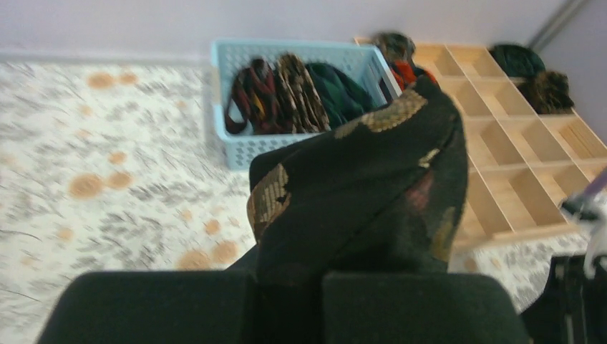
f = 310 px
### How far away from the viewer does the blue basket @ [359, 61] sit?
0.569 m

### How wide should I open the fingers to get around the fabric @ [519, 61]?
0.105 m

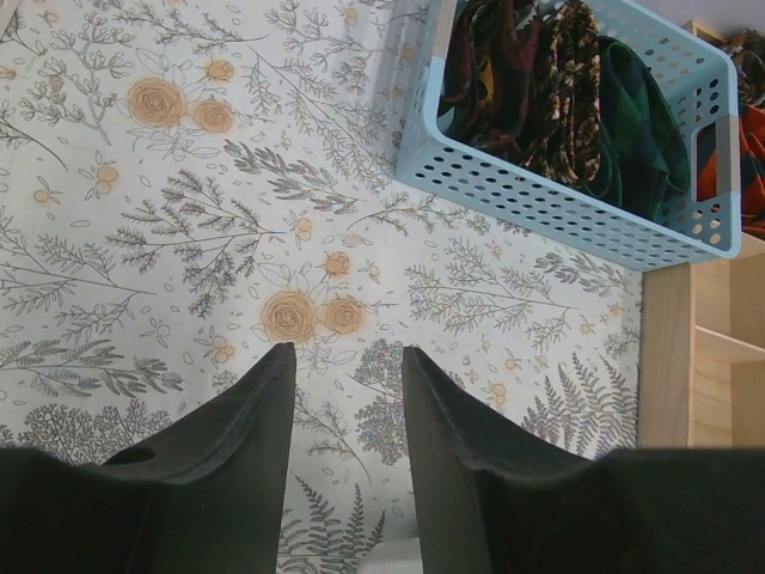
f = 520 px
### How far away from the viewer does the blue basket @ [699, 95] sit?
0.482 m

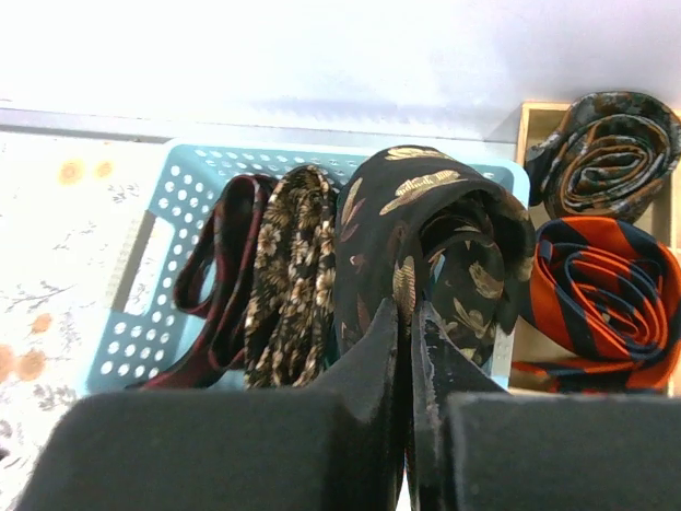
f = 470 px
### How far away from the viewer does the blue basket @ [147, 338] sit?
0.378 m

